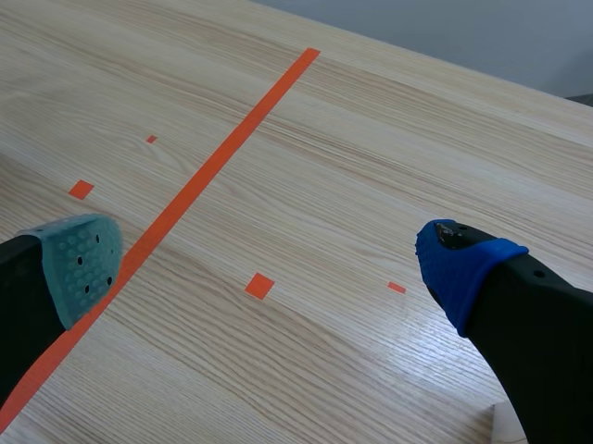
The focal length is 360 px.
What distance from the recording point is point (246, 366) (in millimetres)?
283

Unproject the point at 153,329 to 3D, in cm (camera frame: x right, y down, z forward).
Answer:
(-12.3, 9.0, 29.6)

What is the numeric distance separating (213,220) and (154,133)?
14.0 cm

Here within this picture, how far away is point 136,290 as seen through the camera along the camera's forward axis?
1.025 ft

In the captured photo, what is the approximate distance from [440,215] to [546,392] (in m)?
0.302

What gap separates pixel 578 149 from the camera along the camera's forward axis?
40.1 cm

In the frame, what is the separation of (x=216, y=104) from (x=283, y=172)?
0.133 meters

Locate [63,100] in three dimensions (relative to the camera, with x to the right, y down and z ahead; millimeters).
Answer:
(-290, -146, 434)

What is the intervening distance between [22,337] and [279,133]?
1.166ft

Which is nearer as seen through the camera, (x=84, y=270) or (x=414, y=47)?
(x=84, y=270)

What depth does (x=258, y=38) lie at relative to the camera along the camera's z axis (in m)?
0.502

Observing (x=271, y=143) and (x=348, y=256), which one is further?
(x=271, y=143)

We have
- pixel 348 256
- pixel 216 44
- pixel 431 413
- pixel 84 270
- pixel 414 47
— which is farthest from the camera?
pixel 414 47

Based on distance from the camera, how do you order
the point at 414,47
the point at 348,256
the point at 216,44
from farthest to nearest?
1. the point at 414,47
2. the point at 216,44
3. the point at 348,256

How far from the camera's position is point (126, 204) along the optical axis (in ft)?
1.174

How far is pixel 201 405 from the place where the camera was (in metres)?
0.268

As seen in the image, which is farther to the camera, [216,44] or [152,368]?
[216,44]

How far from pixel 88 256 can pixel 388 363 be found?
25.0 centimetres

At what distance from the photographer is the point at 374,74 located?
465mm

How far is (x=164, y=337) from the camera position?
0.962 feet

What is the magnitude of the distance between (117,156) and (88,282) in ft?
1.106

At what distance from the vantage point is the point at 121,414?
26.4 centimetres

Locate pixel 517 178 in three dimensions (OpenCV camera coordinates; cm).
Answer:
(22.8, -4.4, 38.1)
